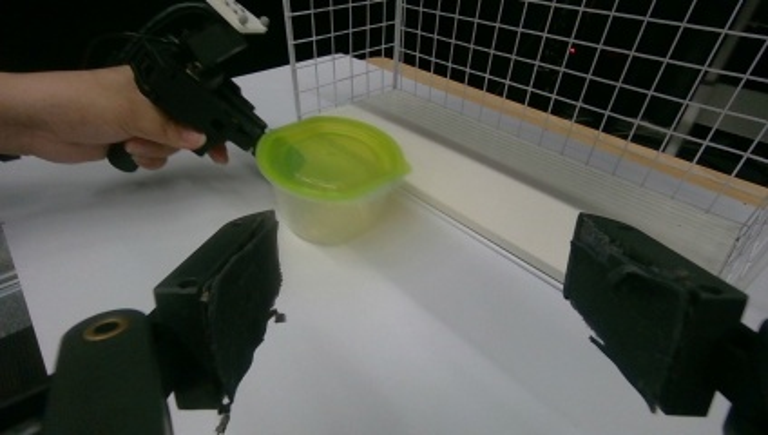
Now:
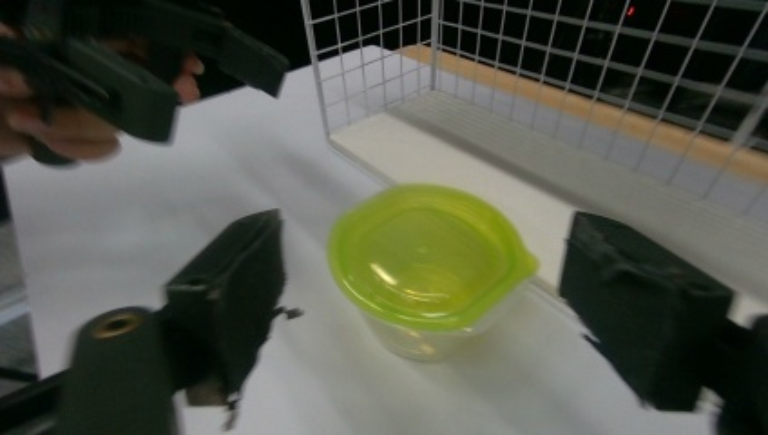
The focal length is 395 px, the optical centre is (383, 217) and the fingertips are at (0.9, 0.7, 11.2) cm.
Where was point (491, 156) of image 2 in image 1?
[443, 140]
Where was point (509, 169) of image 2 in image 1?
[458, 150]
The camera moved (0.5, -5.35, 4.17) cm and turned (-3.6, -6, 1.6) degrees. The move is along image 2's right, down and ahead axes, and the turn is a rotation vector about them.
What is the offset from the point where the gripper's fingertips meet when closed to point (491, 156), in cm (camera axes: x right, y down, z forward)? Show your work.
Match in image 1: (443, 140)
Lens distortion: small
With the camera's turn undone = (443, 140) rotated by (3.6, 6, -1.6) degrees = (485, 110)
Shift in y = 110 − 156 = -46 px
Pixels from centre = 110 − 217 = -107 px
Depth = (focal length × move down − pixels from centre × move ahead) / shift = (395 × (-5.35) − (-107) × 4.17) / (-46) = (-2113.25 − (-446.19)) / (-46) = -1667.06 / (-46) = 36.2 cm
Right of the camera = (x − centre x) × depth / focal length = (491 − 383) × 36.2 / 395 = 9.9 cm
Down from the camera = (y − centre y) × depth / focal length = (156 − 217) × 36.2 / 395 = -5.6 cm
Offset = (right, down, depth) − fingertips = (9.9, -5.6, 36.2) − (0.9, 0.7, 11.2) = (9.0, -6.3, 25.0) cm
Between the fingers? no
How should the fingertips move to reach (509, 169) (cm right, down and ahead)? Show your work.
Match in image 1: (458, 150)
Lens distortion: small
With the camera's turn undone = (458, 150) rotated by (3.6, 6, -1.6) degrees = (501, 119)
Shift in y = 119 − 169 = -50 px
Pixels from centre = 119 − 217 = -98 px
Depth = (focal length × move down − pixels from centre × move ahead) / shift = (395 × (-5.35) − (-98) × 4.17) / (-50) = (-2113.25 − (-408.66)) / (-50) = -1704.59 / (-50) = 34.1 cm
Right of the camera = (x − centre x) × depth / focal length = (509 − 383) × 34.1 / 395 = 10.9 cm
Down from the camera = (y − centre y) × depth / focal length = (169 − 217) × 34.1 / 395 = -4.1 cm
Offset = (right, down, depth) − fingertips = (10.9, -4.1, 34.1) − (0.9, 0.7, 11.2) = (10.0, -4.8, 22.9) cm
Between the fingers? no
